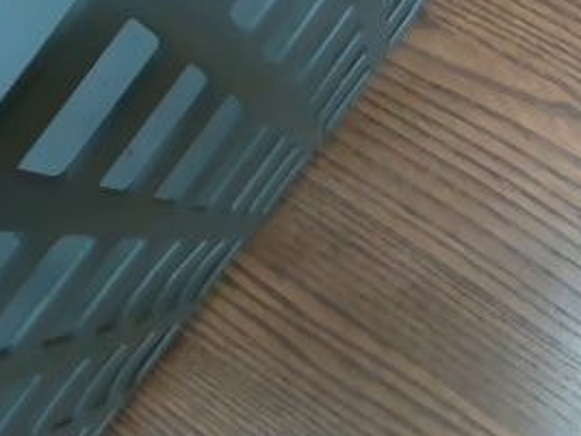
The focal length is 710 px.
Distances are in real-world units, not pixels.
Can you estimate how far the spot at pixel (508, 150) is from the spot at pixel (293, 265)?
0.098 metres

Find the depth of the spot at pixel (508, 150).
0.273 metres

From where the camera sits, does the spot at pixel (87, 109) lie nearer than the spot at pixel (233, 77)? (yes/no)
Yes

